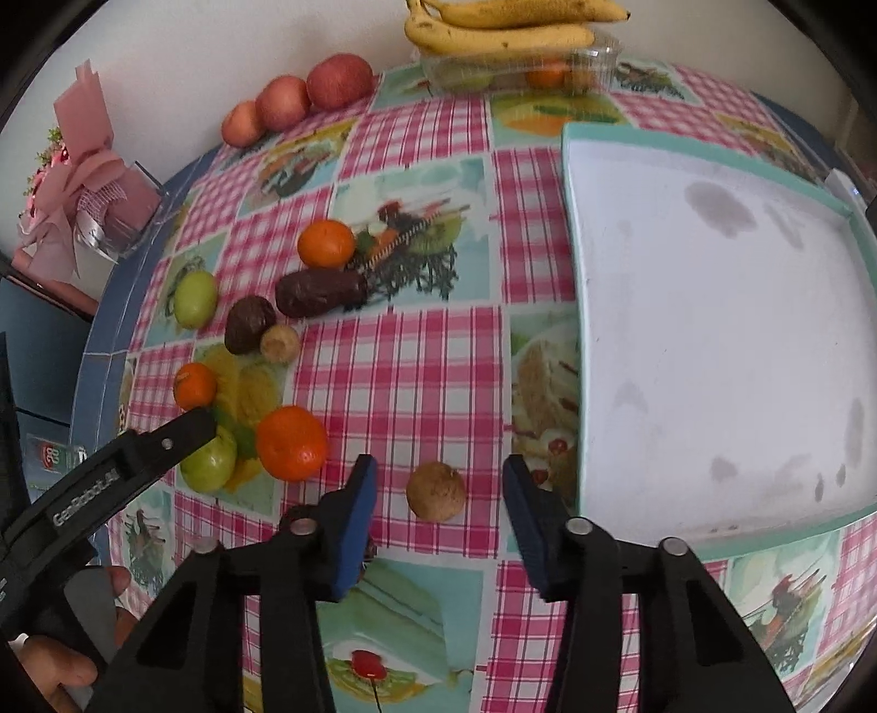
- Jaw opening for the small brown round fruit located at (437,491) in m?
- 0.024 m
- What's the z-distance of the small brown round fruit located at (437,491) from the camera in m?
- 0.127 m
